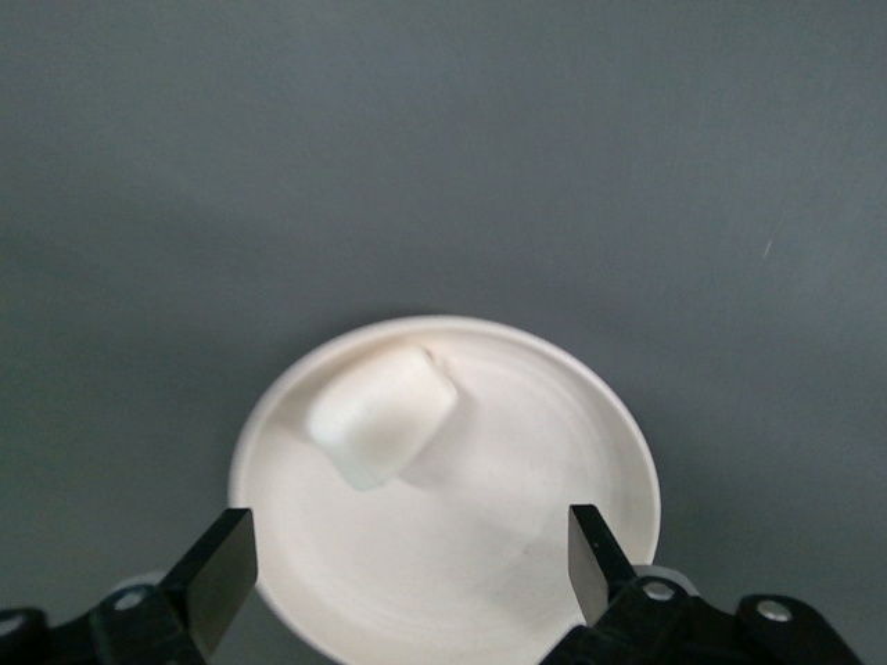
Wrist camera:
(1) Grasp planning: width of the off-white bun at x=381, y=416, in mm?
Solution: 64
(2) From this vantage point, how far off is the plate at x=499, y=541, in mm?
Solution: 270
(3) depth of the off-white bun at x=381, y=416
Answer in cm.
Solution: 24.8
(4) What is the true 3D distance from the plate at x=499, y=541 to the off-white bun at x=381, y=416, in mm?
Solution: 90
